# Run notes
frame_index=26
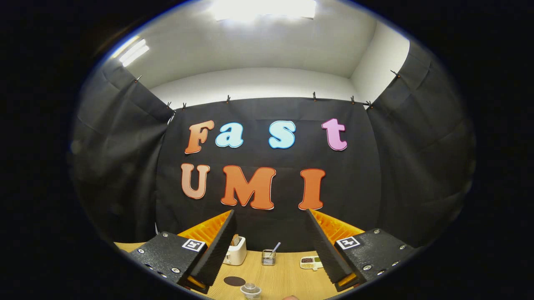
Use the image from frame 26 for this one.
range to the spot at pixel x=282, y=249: 0.62 meters
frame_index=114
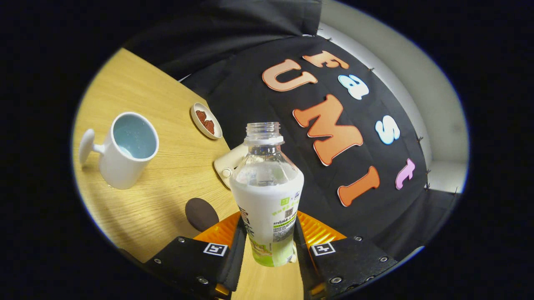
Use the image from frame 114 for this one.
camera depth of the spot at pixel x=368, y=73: 0.63 meters
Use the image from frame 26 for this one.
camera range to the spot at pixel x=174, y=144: 0.96 meters
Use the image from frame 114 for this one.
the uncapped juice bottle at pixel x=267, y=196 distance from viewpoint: 0.08 meters
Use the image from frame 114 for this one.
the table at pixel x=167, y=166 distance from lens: 0.22 meters
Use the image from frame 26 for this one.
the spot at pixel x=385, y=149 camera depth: 0.69 meters
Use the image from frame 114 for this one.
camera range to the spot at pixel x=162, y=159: 0.22 meters
